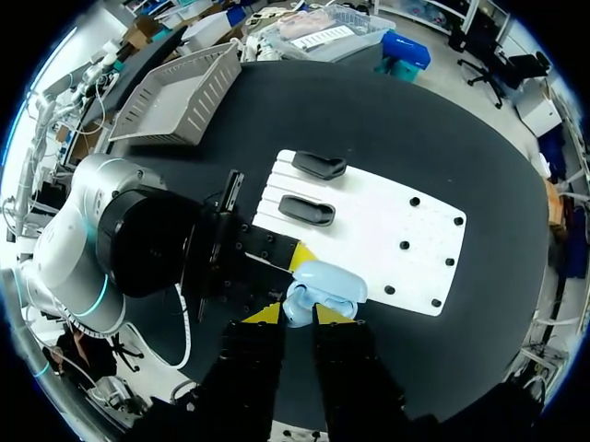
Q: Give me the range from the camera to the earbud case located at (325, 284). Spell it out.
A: eleven centimetres
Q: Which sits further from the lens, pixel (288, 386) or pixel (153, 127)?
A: pixel (153, 127)
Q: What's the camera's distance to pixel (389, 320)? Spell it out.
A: twenty-three centimetres
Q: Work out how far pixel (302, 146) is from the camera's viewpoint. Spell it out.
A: twenty-seven centimetres
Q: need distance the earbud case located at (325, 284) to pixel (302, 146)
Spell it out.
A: twenty-two centimetres
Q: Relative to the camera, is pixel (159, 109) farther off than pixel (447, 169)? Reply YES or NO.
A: YES
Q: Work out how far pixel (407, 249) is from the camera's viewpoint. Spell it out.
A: twenty-three centimetres
